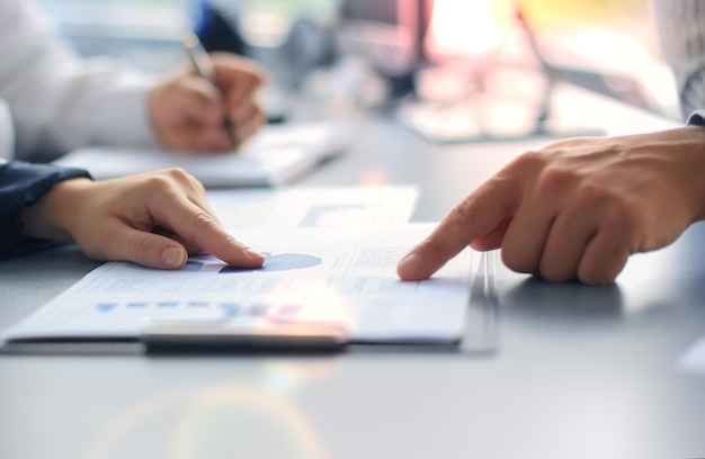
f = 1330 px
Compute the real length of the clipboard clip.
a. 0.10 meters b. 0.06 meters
a. 0.10 meters
